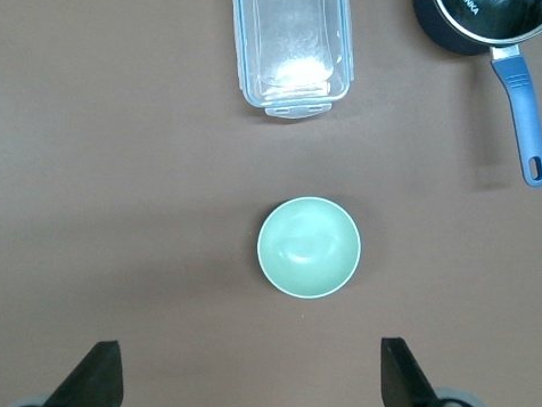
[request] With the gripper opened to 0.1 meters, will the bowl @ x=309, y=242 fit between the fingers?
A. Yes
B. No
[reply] B
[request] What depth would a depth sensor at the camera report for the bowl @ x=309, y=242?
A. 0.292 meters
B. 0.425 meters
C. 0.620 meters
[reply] C
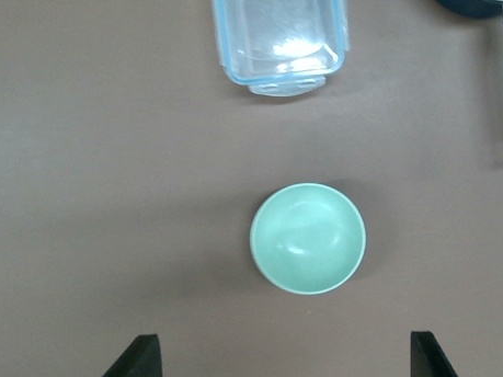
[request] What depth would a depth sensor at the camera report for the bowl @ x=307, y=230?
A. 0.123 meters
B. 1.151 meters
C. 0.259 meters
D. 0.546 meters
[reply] D
